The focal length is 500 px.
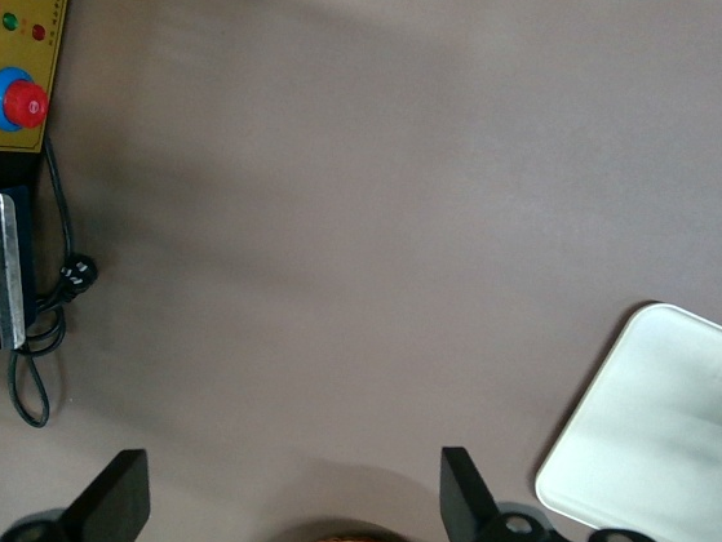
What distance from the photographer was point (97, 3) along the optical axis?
1.555 ft

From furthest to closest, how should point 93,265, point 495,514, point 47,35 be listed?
point 93,265 → point 47,35 → point 495,514

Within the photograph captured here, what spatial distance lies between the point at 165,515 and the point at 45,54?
1.669 ft

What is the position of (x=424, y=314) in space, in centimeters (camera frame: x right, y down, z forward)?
(6.5, 4.5, 51.9)

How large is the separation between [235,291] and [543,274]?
1.036 feet

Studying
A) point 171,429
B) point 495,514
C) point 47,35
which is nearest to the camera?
point 495,514

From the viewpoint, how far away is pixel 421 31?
1.545 ft

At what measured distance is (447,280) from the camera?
0.511m

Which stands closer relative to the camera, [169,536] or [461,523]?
[461,523]

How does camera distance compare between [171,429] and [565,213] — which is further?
[171,429]

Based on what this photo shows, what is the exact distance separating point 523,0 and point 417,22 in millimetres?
98

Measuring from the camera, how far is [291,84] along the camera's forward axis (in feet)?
1.587

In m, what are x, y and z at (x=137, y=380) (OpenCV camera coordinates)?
(-0.248, 0.121, 0.548)

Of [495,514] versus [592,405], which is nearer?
[495,514]

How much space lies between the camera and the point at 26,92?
1.399 ft

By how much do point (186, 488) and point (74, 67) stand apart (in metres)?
0.464

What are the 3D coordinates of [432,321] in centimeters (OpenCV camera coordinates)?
(7.3, 5.3, 52.0)

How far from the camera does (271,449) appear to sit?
55.5 centimetres

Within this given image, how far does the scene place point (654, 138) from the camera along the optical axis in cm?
48.0

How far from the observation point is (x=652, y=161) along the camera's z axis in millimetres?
484

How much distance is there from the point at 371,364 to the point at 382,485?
0.144 meters

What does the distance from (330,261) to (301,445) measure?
0.211 meters

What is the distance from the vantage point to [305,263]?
514 mm
